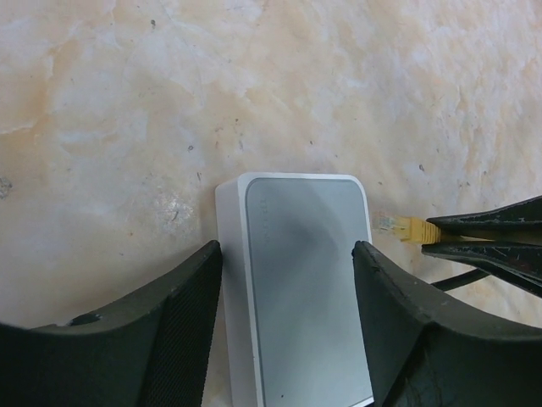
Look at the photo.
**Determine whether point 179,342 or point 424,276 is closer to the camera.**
Point 179,342.

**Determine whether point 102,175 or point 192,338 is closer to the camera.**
Point 192,338.

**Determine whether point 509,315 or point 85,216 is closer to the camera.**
Point 85,216.

